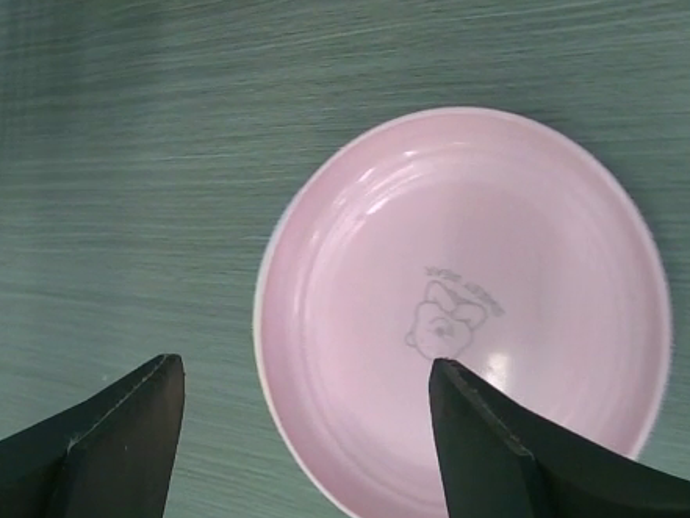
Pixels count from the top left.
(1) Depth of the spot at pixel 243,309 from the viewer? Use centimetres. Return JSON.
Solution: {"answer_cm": 37.3}
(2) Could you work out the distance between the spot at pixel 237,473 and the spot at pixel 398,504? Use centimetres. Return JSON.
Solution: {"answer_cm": 12.1}
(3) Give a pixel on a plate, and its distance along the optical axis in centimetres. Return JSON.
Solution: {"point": [470, 312], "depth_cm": 29.9}
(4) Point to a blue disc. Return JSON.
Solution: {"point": null}
